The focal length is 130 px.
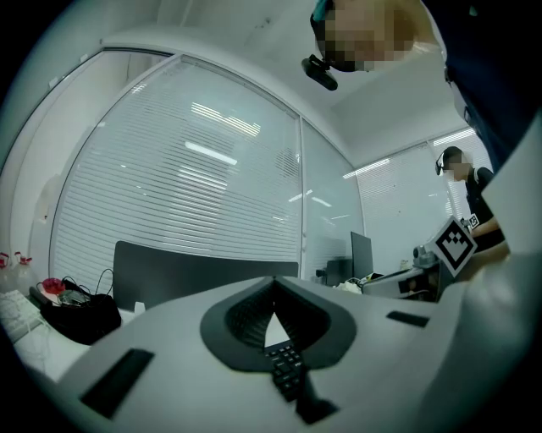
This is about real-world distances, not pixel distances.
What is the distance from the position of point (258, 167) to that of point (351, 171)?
161.1cm

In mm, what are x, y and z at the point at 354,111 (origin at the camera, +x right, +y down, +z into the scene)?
(1488, -1850, 1605)

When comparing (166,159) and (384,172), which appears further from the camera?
(384,172)

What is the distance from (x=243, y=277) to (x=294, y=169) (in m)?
0.747

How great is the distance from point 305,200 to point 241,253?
0.540m

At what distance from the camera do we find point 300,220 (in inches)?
31.10

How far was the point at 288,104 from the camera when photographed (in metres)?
0.981

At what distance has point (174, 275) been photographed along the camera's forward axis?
0.354 metres

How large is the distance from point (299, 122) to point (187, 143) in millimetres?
1036

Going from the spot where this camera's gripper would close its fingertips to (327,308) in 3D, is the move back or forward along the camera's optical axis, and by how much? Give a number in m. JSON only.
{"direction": "back", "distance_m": 0.054}

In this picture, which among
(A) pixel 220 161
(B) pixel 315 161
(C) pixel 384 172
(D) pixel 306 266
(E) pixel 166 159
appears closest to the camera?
(E) pixel 166 159

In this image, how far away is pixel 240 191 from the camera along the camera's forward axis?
0.599m

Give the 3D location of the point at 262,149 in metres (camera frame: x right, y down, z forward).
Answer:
(-0.045, -0.415, 0.731)

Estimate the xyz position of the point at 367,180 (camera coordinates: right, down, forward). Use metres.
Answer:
(1.412, -0.517, 1.530)

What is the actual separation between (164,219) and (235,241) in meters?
0.295

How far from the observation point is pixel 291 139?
93.0cm

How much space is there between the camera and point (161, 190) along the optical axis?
1.311 feet

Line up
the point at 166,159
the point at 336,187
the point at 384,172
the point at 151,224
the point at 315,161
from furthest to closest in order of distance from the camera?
1. the point at 384,172
2. the point at 336,187
3. the point at 315,161
4. the point at 166,159
5. the point at 151,224

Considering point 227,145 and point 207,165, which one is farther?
point 227,145

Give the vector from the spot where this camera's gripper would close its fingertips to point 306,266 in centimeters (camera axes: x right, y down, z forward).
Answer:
(21.8, 25.7, 62.8)

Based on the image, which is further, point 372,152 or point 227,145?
point 372,152

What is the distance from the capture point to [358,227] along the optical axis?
53.80 inches

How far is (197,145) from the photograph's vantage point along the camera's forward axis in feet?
1.669

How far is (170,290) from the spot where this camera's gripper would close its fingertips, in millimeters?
456

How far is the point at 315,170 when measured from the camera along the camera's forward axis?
100.3 cm

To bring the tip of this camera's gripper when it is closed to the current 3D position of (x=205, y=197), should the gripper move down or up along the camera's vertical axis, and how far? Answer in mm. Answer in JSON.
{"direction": "up", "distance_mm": 133}

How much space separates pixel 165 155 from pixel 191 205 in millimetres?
253
